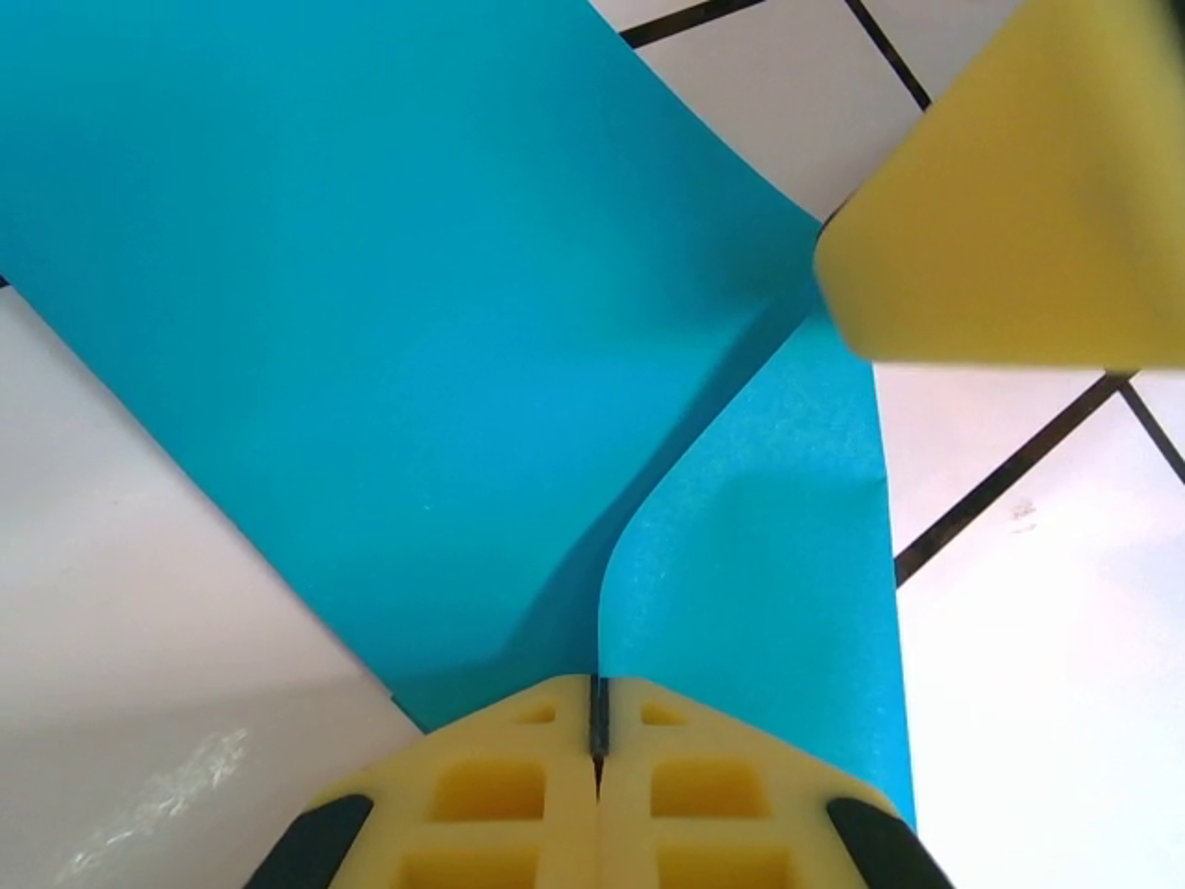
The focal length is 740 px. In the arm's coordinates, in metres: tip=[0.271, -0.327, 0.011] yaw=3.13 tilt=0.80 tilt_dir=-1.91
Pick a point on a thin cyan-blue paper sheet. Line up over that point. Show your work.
Thin cyan-blue paper sheet: pixel (417, 269)
Where the gripper would land: (590, 713)
Error right in the image ≈ -0.027 m
Error up in the image ≈ 0.061 m
Image right, in the arm's axes = (cos(yaw), sin(yaw)) = (cos(3.13), sin(3.13)) = (-1.000, 0.012)
Image up, in the arm's axes = (-sin(yaw), cos(yaw)) = (-0.012, -1.000)
Move = error right * image right + error up * image up = -0.027 * (-1.000, 0.012) + 0.061 * (-0.012, -1.000) = (0.026, -0.061) m
Goal = tip + move = (0.271, -0.327) + (0.026, -0.061) = (0.297, -0.388) m
Length of the move = sqrt(0.026^2 + (-0.061)^2) = 0.066 m
Lined up to begin with (within 0.02 m)? 0.066 >= 0.02, so no
